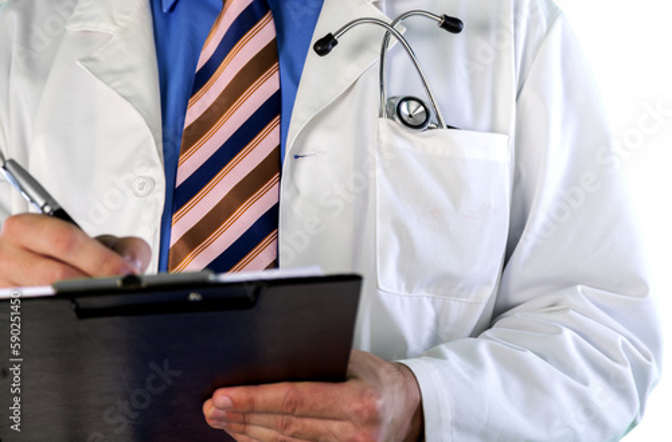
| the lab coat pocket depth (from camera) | 1.033 m. |
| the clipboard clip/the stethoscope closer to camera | The clipboard clip. |
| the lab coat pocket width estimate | 0.118 m. |
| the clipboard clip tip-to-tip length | 0.127 m. |
